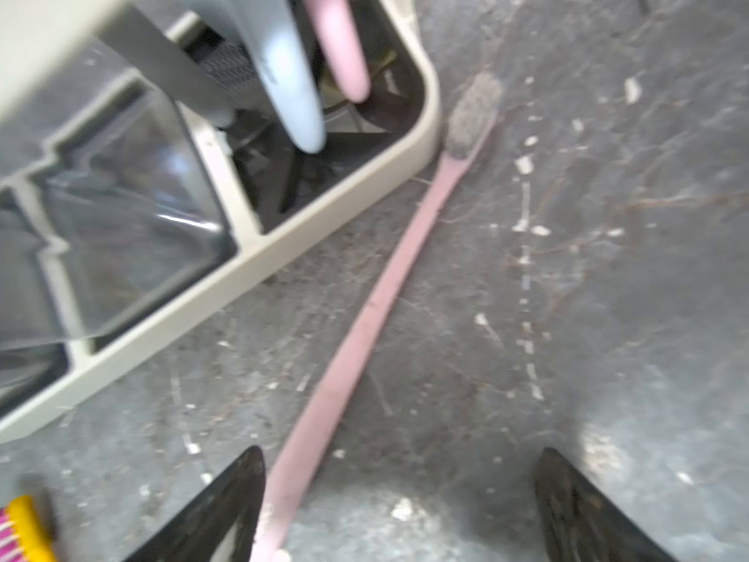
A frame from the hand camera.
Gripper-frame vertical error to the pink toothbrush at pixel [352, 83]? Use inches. 3.7 inches up.
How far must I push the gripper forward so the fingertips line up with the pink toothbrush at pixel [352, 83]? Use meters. 0.040 meters.
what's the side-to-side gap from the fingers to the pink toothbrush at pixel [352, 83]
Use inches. 0.6 inches to the left.
